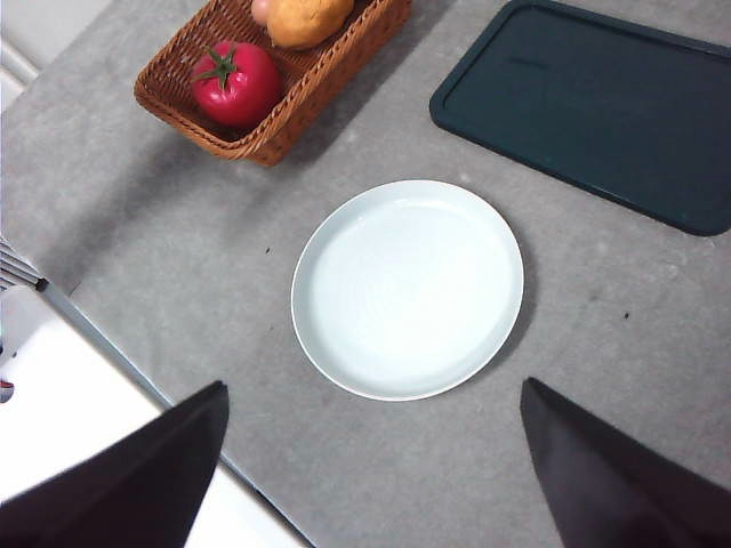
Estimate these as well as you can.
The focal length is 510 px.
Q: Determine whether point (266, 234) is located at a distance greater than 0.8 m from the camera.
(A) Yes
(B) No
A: (B)
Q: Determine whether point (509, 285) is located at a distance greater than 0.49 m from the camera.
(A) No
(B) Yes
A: (A)
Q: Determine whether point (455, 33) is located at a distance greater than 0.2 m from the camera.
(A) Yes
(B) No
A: (A)
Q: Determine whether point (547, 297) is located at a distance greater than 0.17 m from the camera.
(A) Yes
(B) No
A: (A)
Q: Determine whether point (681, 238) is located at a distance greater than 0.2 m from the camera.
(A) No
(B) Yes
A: (B)
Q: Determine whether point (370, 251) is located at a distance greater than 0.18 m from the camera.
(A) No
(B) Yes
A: (B)
